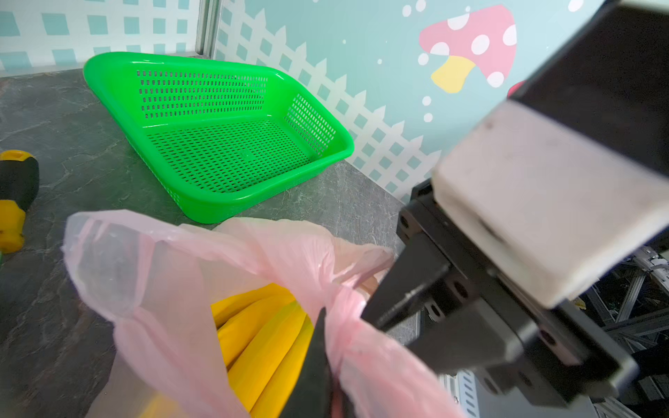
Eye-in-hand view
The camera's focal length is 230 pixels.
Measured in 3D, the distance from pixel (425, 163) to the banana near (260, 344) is 56.7 cm.
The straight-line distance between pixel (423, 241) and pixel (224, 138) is 45.1 cm.
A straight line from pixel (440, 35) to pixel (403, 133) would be 20.7 cm long.
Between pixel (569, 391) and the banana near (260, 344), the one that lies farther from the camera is the banana near (260, 344).
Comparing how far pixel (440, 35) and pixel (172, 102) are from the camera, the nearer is pixel (172, 102).
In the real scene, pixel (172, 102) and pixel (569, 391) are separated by 53.1 cm, point to point.
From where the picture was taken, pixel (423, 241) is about 11.7 cm away.
